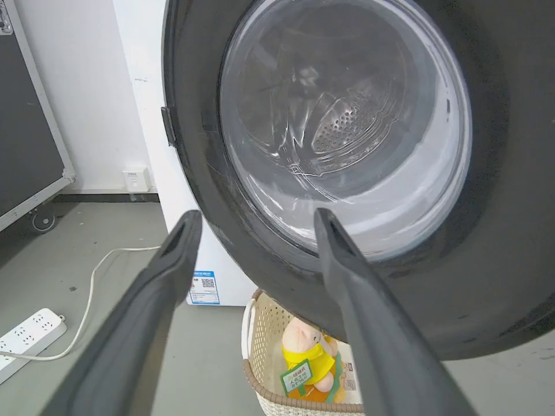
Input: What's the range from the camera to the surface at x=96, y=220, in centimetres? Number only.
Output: 111.1
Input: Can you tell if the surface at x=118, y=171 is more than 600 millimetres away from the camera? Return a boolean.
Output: true
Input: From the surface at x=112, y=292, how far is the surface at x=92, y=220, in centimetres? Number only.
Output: 48.5
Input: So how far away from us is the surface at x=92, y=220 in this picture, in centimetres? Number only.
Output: 111.3
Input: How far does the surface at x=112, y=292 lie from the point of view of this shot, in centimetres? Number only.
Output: 77.3
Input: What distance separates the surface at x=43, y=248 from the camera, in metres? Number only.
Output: 0.960
